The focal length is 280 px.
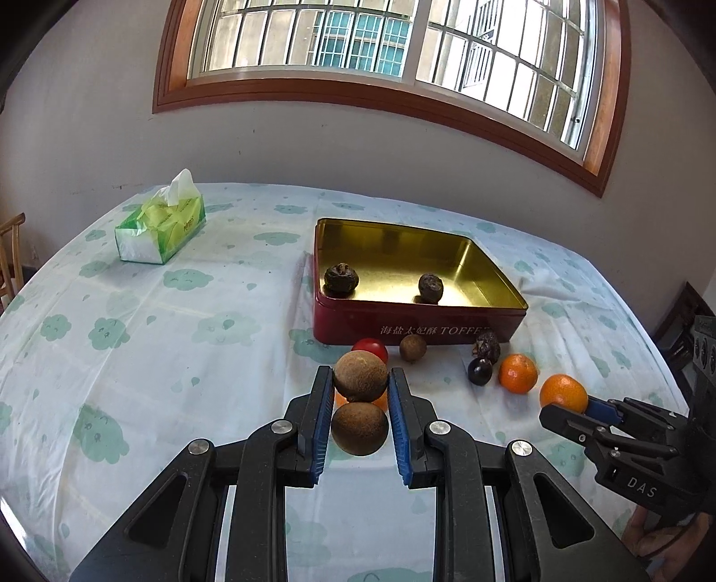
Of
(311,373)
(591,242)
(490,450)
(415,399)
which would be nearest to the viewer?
(490,450)

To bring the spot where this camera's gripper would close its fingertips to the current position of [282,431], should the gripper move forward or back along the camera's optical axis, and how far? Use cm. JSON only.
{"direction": "back", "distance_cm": 5.3}

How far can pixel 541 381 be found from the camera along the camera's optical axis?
251 mm

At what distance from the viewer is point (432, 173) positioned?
0.689 metres

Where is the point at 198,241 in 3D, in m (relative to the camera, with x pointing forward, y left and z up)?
(0.356, 0.243, 0.094)

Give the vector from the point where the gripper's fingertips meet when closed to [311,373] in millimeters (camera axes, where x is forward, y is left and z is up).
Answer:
(93, 40, -24)

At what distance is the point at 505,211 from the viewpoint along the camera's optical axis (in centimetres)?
74.6

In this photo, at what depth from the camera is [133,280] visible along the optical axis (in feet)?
0.865

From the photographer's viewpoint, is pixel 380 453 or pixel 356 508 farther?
pixel 380 453

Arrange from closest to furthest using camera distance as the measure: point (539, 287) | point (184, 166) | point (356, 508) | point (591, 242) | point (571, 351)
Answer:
point (356, 508) < point (571, 351) < point (539, 287) < point (184, 166) < point (591, 242)

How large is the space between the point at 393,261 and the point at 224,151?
0.623 meters

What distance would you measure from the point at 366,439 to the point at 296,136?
746 millimetres

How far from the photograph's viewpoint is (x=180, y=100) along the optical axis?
1.661 ft

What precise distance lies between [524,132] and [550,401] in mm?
906

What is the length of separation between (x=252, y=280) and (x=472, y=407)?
271 millimetres

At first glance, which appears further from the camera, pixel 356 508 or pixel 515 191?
pixel 515 191

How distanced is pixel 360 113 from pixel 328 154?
0.144 m

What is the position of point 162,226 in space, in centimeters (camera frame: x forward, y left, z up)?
(28.4, 25.9, 10.1)

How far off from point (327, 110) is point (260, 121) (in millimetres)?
185

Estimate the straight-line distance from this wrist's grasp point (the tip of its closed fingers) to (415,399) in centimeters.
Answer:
3.8

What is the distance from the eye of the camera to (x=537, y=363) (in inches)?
10.79

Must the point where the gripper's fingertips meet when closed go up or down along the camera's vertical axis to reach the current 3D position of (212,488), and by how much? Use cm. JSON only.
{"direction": "down", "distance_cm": 1.8}

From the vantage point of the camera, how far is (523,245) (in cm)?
59.8

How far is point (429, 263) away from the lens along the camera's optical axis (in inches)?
16.09

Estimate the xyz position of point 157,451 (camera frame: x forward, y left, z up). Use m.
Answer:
(0.135, 0.144, -0.106)

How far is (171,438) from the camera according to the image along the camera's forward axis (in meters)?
0.147

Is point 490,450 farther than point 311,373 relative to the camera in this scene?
No
